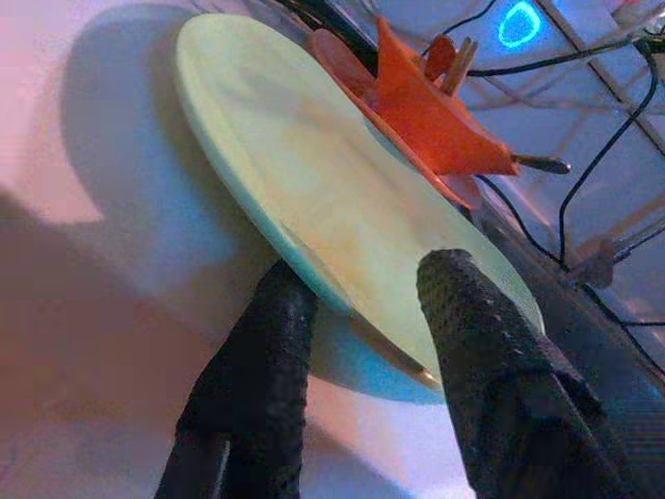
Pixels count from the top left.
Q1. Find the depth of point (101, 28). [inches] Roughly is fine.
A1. I'd say 6 inches.

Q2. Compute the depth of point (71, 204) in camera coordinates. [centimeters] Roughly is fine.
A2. Estimated at 10 centimeters.

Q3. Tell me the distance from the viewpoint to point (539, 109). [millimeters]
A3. Looks like 535 millimeters.

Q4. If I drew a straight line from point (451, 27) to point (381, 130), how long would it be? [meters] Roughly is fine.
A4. They're about 0.30 meters apart.

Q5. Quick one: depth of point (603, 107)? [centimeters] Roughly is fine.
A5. About 52 centimeters.

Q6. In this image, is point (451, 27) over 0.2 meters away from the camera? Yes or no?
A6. yes

